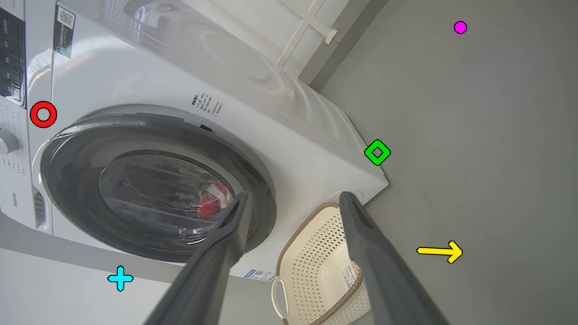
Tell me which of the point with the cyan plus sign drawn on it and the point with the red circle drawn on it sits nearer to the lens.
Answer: The point with the red circle drawn on it
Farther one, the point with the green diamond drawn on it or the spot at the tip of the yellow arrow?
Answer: The point with the green diamond drawn on it
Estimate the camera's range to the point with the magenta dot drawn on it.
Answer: 54 cm
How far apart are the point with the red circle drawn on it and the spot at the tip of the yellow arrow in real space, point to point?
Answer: 74 cm
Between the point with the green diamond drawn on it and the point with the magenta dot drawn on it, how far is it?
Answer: 38 cm
